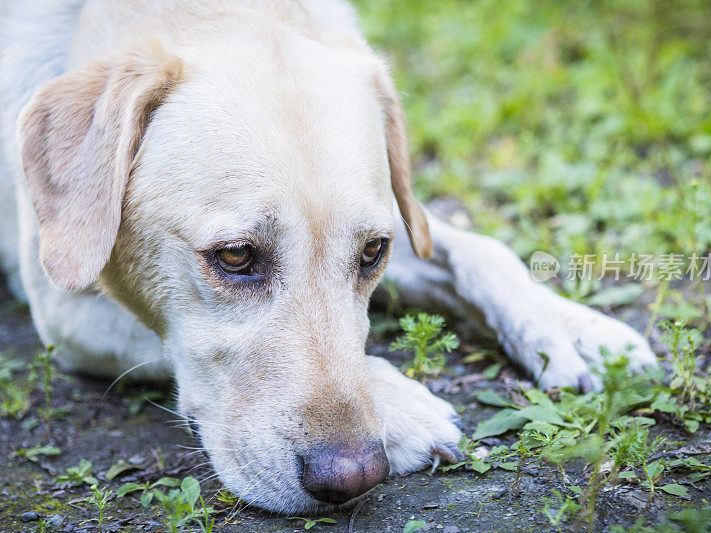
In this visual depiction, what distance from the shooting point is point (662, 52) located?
5.65m

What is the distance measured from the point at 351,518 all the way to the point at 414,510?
0.19 metres

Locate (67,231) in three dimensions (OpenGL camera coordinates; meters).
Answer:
(-0.92, 0.11, -2.34)

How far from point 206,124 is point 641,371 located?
177 cm

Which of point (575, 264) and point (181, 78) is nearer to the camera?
point (181, 78)

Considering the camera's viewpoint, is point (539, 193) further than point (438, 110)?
No

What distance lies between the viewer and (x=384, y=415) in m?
2.37

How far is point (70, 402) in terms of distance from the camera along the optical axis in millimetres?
3016

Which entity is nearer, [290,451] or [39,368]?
[290,451]

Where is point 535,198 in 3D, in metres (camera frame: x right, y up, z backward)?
(1.02, 0.39, -4.16)

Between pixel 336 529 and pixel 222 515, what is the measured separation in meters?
0.38

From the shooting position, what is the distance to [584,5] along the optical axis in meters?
6.26

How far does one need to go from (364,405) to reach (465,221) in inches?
88.6

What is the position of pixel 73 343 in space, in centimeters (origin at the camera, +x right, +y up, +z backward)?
(-116, -32, -301)

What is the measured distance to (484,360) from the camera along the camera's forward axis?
304cm

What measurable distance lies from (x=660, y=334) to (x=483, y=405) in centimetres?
88

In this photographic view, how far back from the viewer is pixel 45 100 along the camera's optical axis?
2.41 m

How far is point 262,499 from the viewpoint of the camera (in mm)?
2120

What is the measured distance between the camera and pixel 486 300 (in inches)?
120

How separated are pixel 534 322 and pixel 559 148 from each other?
2.12 m

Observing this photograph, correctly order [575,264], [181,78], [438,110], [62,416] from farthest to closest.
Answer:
[438,110] > [575,264] > [62,416] > [181,78]

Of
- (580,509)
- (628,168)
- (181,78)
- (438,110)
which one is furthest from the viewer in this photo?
(438,110)

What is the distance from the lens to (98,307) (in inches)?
118
